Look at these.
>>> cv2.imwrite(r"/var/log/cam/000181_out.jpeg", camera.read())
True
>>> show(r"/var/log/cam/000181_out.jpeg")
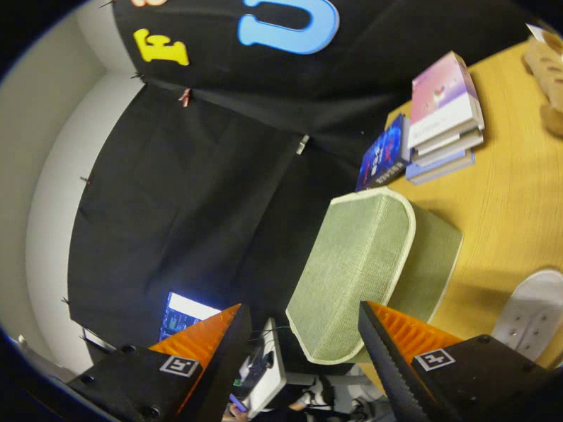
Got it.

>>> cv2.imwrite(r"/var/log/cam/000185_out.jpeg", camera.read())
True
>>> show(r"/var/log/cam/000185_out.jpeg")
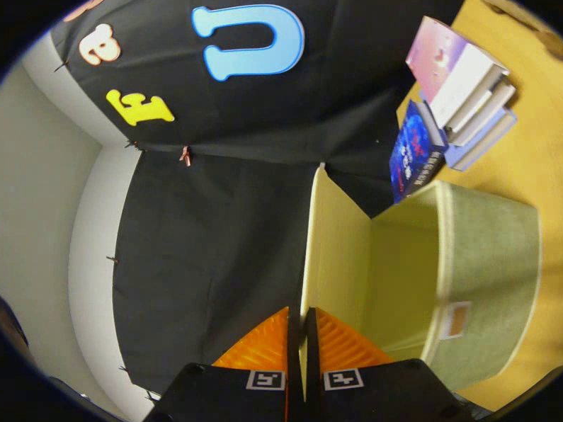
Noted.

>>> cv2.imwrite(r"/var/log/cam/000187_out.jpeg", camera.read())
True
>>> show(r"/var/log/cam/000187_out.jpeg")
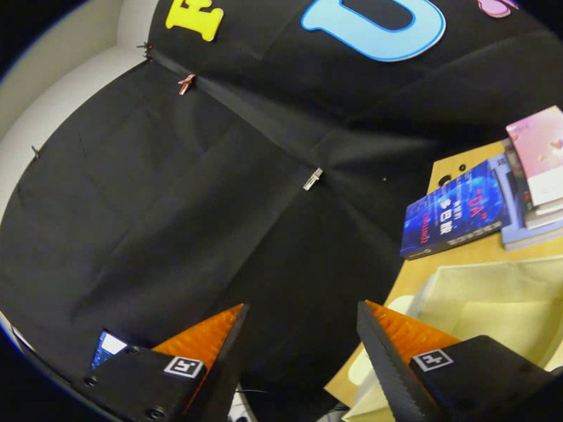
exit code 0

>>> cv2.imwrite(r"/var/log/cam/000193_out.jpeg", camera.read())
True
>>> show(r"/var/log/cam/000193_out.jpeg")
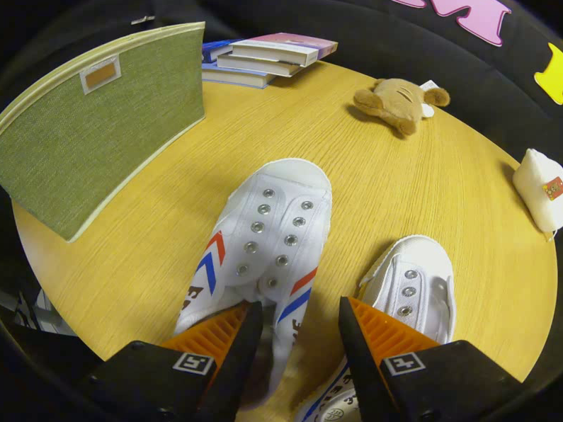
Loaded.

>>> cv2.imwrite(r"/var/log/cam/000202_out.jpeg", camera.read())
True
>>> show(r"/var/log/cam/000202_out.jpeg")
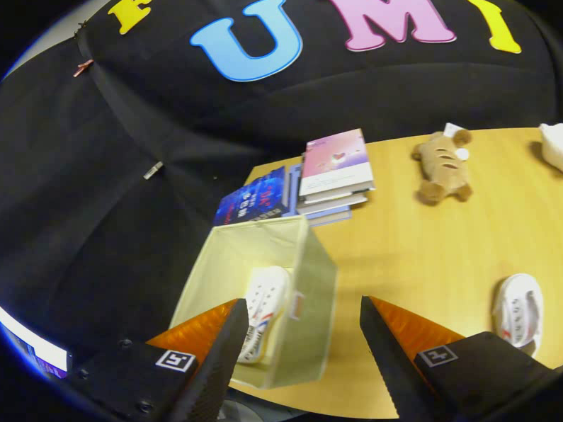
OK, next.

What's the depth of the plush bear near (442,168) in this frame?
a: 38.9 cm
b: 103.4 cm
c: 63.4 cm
a
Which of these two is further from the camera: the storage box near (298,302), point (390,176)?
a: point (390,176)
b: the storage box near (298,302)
a
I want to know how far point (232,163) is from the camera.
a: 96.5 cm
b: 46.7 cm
a
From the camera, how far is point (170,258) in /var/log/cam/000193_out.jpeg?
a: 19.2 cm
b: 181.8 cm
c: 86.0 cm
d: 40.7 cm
a
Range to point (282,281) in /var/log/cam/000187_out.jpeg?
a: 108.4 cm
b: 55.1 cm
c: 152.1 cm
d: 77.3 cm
d
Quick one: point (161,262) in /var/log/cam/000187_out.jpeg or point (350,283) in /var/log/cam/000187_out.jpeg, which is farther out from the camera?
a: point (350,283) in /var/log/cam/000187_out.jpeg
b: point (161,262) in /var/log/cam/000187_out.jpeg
a
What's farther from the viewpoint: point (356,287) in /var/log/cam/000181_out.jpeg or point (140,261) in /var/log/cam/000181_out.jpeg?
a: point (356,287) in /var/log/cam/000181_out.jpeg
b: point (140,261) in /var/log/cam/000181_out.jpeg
b
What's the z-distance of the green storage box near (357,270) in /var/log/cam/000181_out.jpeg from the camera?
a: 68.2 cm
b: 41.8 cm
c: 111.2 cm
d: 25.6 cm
d
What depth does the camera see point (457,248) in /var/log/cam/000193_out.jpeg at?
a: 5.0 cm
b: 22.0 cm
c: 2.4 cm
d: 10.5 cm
b
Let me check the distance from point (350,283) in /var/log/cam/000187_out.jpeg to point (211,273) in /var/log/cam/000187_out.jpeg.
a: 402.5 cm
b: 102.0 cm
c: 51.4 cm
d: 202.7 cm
c
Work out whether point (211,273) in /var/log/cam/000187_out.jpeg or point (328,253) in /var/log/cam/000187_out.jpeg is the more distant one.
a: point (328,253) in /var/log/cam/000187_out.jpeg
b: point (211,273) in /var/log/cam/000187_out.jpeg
a
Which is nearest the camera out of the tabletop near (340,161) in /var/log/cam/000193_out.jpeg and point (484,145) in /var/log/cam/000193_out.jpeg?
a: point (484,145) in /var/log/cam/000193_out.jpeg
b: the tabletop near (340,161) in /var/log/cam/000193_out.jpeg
b
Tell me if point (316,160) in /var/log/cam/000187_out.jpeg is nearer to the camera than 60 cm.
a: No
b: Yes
a
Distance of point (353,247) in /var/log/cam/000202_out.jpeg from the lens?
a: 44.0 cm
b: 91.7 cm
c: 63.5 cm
a
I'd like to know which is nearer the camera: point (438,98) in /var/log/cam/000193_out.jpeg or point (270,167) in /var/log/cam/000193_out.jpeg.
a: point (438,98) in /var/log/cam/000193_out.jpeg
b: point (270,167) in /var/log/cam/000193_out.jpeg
b
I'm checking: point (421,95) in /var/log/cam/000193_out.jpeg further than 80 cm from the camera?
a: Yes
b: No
b
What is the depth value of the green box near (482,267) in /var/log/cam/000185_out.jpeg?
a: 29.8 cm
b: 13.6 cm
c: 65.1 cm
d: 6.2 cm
b
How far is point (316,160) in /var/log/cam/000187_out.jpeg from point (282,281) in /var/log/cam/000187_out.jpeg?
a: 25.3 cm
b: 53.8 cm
b
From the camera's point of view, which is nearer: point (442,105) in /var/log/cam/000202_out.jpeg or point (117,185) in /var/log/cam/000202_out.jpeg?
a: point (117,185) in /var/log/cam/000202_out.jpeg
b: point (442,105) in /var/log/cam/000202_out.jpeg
b
